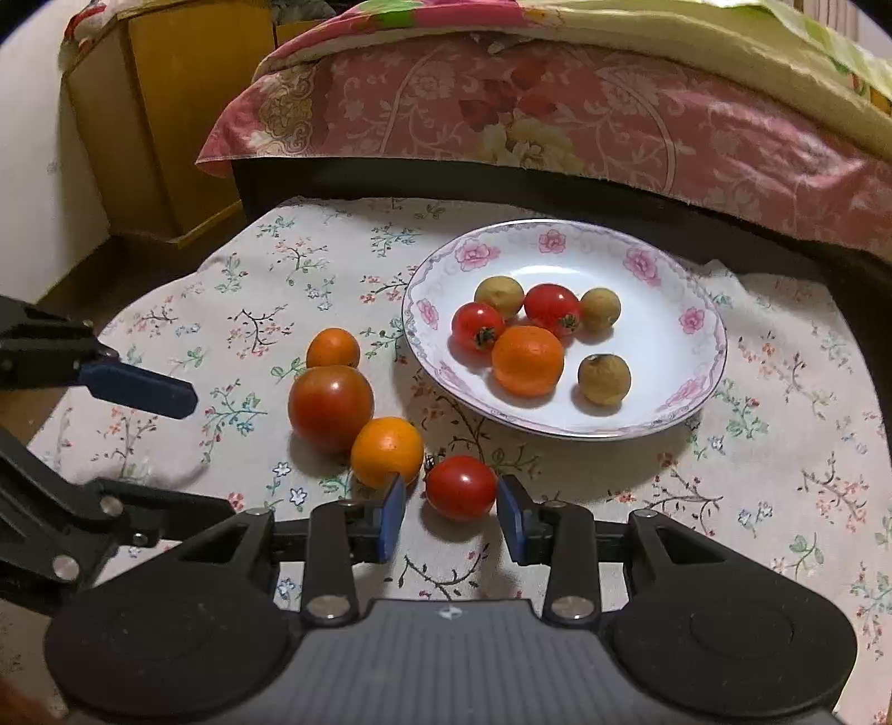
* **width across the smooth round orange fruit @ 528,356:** 3.5 cm
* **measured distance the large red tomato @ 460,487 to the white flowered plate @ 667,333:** 16.5 cm
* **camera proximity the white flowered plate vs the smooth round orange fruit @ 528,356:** the smooth round orange fruit
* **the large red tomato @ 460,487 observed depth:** 15.0 cm
